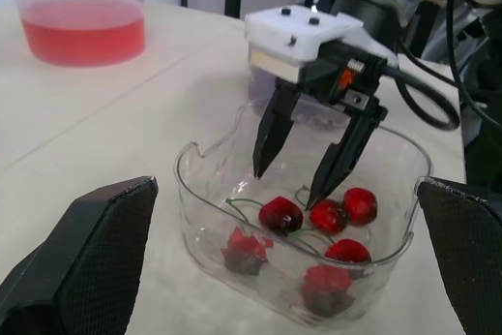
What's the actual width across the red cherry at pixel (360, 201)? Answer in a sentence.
The real width of the red cherry at pixel (360, 201) is roughly 2.5 cm.
